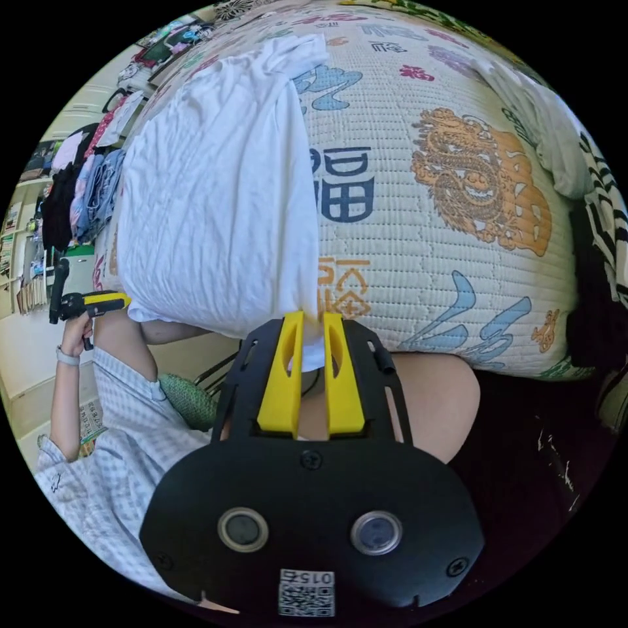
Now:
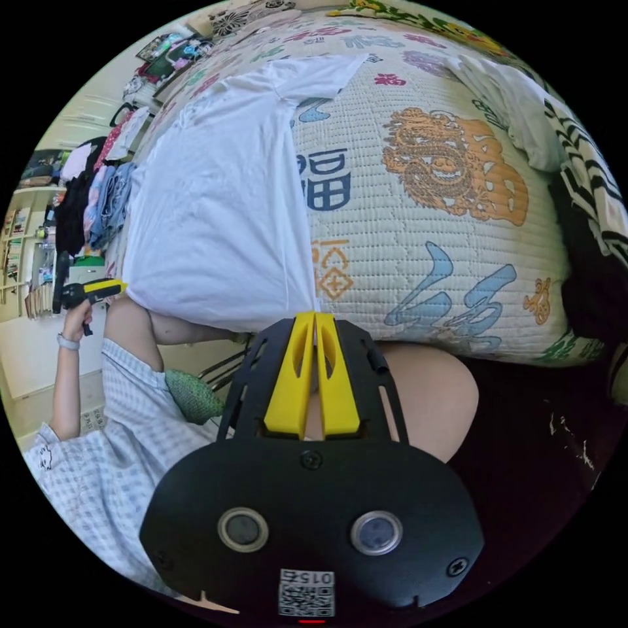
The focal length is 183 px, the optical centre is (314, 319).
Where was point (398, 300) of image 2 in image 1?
[415, 330]
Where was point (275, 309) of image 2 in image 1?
hidden
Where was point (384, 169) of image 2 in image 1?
[413, 178]
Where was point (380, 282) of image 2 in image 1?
[399, 311]
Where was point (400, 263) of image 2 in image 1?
[424, 293]
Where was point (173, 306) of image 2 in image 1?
[166, 310]
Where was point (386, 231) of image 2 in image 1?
[412, 254]
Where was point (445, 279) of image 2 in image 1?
[466, 312]
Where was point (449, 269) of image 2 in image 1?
[471, 301]
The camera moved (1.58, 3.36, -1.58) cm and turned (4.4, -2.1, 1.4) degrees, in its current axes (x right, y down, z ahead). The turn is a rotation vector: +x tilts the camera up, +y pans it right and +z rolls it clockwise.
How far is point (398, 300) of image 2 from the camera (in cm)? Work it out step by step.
Same point in image 1: (415, 330)
Lens distortion: too large to triangulate
Depth by eye: about 14.8 cm
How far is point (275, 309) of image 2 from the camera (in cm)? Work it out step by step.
Same point in image 1: hidden, so can't triangulate
Depth by eye: about 20.2 cm
